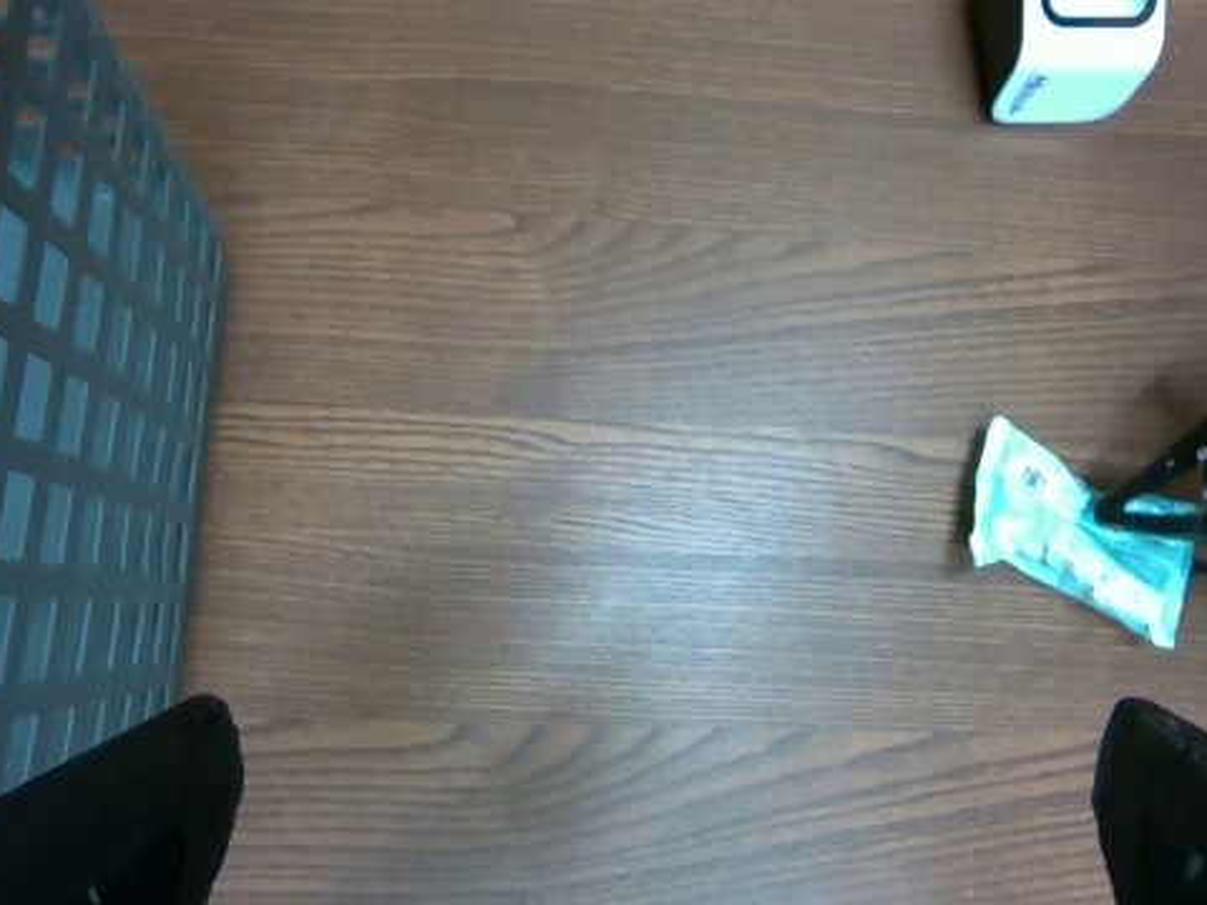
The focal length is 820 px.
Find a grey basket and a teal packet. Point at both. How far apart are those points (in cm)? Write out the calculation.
Grey basket: pixel (33, 252), depth ≈ 24.6 cm
Teal packet: pixel (1122, 569), depth ≈ 45.3 cm
Gap across the image ≈ 46.6 cm
Depth gap = 45.3 - 24.6 = 20.7 cm
Distance = √(gap across the image² + depth gap²) = √(46.6² + 20.7²) = 51.0 cm
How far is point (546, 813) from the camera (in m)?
0.41
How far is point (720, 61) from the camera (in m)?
0.51
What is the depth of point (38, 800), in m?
0.07
